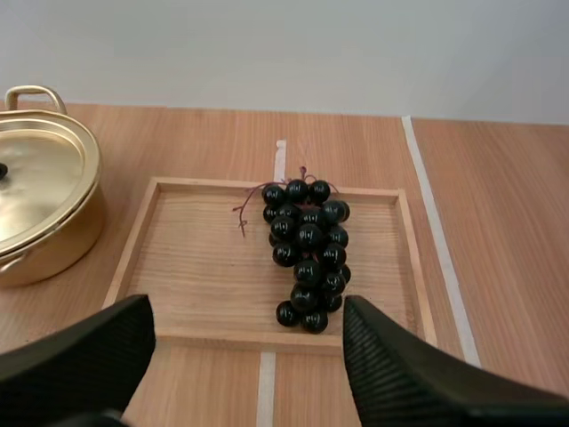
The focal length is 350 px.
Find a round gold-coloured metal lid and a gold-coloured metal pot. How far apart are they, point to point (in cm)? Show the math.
Round gold-coloured metal lid: pixel (50, 155), depth ≈ 30.1 cm
Gold-coloured metal pot: pixel (52, 205), depth ≈ 27.0 cm
Difference across the image ≈ 5.0 cm
Depth difference = 30.1 - 27.0 = 3.1 cm
Distance = √(difference across the image² + depth difference²) = √(5.0² + 3.1²) = 5.9 cm
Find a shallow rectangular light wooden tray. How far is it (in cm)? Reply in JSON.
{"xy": [214, 284], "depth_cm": 30.1}
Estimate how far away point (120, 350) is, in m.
0.096
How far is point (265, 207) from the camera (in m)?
0.351
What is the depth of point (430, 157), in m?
0.414
